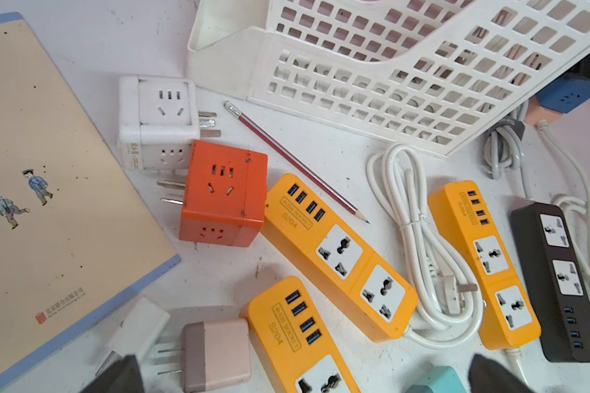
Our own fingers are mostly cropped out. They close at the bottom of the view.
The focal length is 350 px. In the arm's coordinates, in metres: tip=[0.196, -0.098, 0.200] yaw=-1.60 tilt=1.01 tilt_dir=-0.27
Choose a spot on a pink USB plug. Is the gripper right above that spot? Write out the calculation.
Pink USB plug: pixel (214, 342)
Going straight down, the gripper lands at: (214, 382)
Error right in the picture ≈ -0.003 m
Error up in the picture ≈ 0.023 m
Picture right, in the arm's axes = (cos(yaw), sin(yaw)) = (cos(-1.60), sin(-1.60)) = (-0.029, -1.000)
Picture up, in the arm's axes = (-sin(yaw), cos(yaw)) = (1.000, -0.029)
Move = error right × picture right + error up × picture up = -0.003 × (-0.029, -1.000) + 0.023 × (1.000, -0.029) = (0.023, 0.002) m
Target = tip + move = (0.196, -0.098) + (0.023, 0.002) = (0.219, -0.096) m
Length of the move = √(0.023² + 0.002²) = 0.023 m
Lined up (within 0.02 m)? 0.023 ≥ 0.02, so no
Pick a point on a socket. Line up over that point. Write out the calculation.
Socket: pixel (305, 230)
Going straight down, the gripper lands at: (214, 382)
Error right in the picture ≈ 0.063 m
Error up in the picture ≈ 0.108 m
Picture right, in the arm's axes = (cos(yaw), sin(yaw)) = (cos(-1.60), sin(-1.60)) = (-0.029, -1.000)
Picture up, in the arm's axes = (-sin(yaw), cos(yaw)) = (1.000, -0.029)
Move = error right × picture right + error up × picture up = 0.063 × (-0.029, -1.000) + 0.108 × (1.000, -0.029) = (0.106, -0.066) m
Target = tip + move = (0.196, -0.098) + (0.106, -0.066) = (0.302, -0.164) m
Length of the move = √(0.106² + (-0.066)²) = 0.125 m
Lined up already (within 0.02 m)? 0.125 ≥ 0.02, so no
